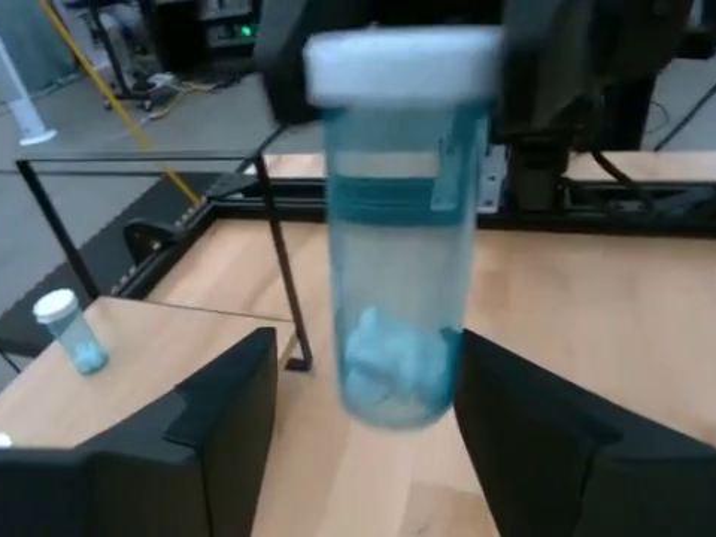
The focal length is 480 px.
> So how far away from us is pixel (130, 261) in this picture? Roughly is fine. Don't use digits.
Two hundred six centimetres
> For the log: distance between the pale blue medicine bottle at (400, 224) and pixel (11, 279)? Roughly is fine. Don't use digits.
Two hundred sixty centimetres
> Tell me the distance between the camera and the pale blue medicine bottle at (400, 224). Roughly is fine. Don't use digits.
Seven centimetres
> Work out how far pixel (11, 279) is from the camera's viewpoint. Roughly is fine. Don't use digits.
Two hundred ten centimetres
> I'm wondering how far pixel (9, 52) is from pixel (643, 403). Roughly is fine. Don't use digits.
Five hundred seven centimetres
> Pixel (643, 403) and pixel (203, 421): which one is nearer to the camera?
Pixel (203, 421)
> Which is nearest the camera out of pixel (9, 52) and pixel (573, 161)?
Pixel (573, 161)
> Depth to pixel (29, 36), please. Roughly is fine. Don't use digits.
Three hundred ninety-three centimetres
